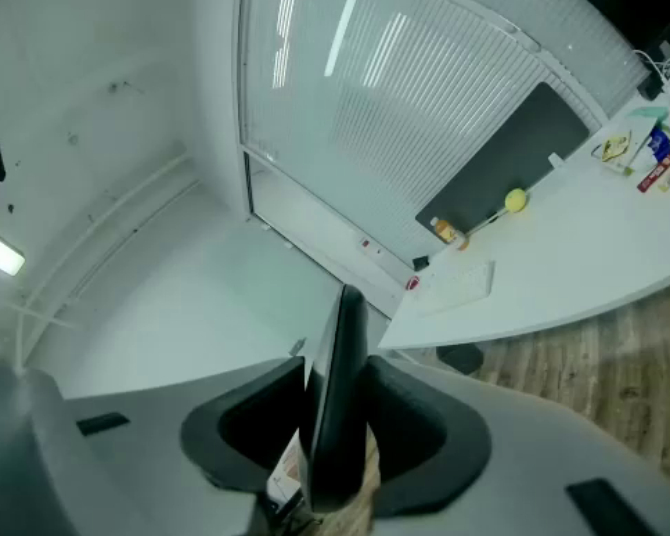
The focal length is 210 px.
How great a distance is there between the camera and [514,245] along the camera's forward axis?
0.49 meters

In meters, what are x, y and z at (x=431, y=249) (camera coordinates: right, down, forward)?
(0.504, -0.093, 1.035)

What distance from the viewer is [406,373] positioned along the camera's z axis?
0.293ft

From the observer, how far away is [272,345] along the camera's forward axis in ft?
5.75

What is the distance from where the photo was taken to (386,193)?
0.95 m

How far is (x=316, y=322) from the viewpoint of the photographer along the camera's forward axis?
1891 millimetres

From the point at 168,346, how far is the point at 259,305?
37.12 inches

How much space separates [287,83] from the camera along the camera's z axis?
768 mm

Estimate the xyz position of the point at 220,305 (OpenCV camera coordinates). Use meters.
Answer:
(-1.042, 0.346, 1.767)

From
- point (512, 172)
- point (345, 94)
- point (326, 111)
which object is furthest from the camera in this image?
point (326, 111)

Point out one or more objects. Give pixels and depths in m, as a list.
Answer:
- keyboard (458, 283): 0.640 m
- mouse (332, 381): 0.097 m

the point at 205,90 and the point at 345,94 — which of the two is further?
the point at 205,90

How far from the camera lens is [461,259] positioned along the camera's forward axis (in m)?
0.75

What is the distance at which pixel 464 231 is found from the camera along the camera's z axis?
81.2 cm

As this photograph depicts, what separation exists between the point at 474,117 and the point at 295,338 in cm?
189.2

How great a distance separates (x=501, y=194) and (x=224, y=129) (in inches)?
66.06

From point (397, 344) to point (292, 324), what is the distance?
1.25 metres

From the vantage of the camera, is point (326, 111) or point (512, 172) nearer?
point (512, 172)
